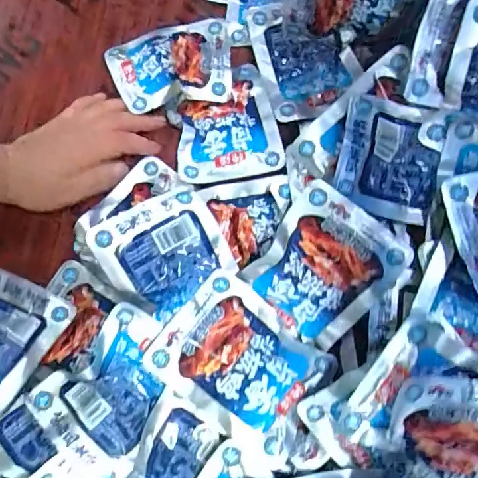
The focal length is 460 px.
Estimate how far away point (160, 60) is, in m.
0.451
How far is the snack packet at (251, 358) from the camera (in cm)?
36.3
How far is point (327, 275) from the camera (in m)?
0.361
